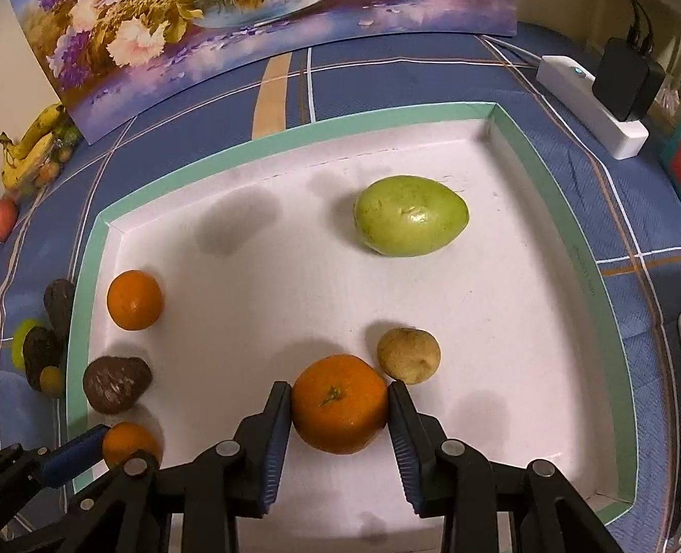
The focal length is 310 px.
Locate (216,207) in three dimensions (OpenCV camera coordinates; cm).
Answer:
(-8.2, -4.8, 19.3)

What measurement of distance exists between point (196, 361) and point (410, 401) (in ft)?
0.377

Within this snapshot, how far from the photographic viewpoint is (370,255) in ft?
0.520

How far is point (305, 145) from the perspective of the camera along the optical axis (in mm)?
180

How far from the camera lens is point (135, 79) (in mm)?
268

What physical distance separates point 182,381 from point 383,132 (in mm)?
186

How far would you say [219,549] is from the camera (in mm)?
39

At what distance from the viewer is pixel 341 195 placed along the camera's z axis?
0.584 ft

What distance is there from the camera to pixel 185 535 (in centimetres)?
4.0

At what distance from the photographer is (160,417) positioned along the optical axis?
0.141 metres

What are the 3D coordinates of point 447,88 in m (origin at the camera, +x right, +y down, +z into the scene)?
(0.086, -0.155, 0.210)

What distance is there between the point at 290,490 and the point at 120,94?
18.07 inches

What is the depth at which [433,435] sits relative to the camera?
8.2cm

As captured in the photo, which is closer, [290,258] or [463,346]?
[463,346]

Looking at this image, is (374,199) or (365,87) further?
(365,87)

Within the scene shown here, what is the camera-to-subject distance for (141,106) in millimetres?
299

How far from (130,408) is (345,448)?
0.126 meters

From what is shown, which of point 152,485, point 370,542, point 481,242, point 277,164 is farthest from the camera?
point 277,164

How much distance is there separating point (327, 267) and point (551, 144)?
18.2 centimetres

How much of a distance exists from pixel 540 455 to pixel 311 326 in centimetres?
12.9

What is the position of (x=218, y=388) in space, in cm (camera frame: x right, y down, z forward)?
(-6.3, 5.6, 14.3)

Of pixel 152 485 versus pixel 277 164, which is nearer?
pixel 152 485

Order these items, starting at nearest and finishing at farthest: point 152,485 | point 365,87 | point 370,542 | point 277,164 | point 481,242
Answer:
point 152,485 < point 370,542 < point 481,242 < point 277,164 < point 365,87
